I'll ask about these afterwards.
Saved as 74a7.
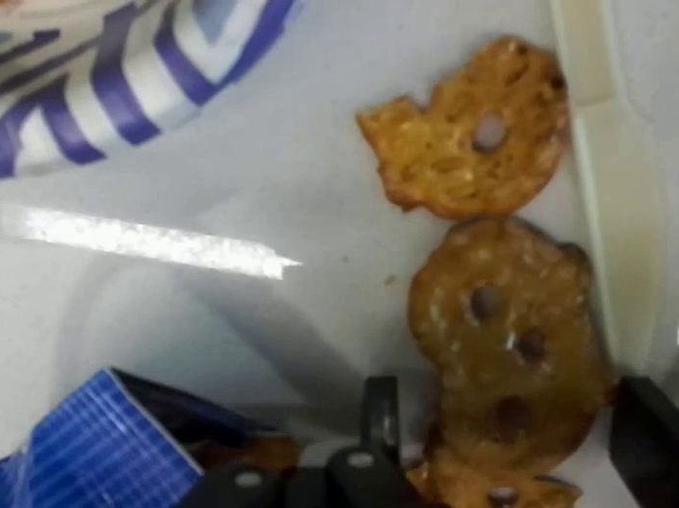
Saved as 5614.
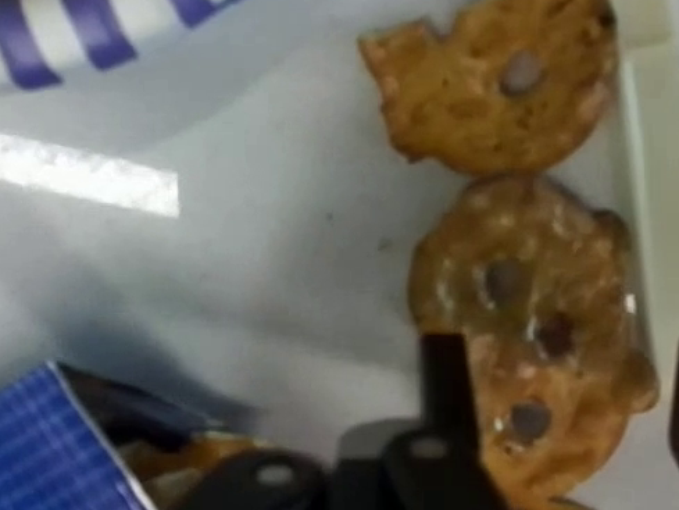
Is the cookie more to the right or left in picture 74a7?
right
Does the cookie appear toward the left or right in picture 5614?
right
